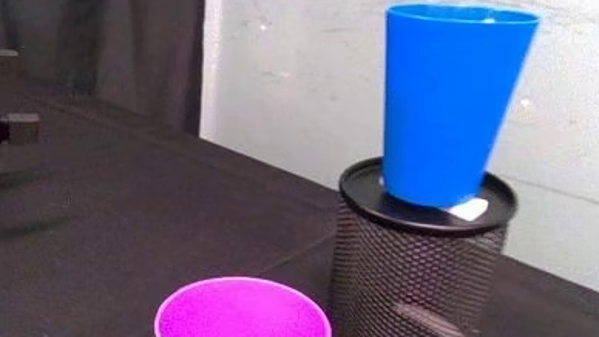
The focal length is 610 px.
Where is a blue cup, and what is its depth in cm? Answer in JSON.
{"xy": [454, 56], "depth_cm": 23.8}
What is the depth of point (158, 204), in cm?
50.7
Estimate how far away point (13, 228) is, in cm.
45.6
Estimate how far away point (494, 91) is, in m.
0.247
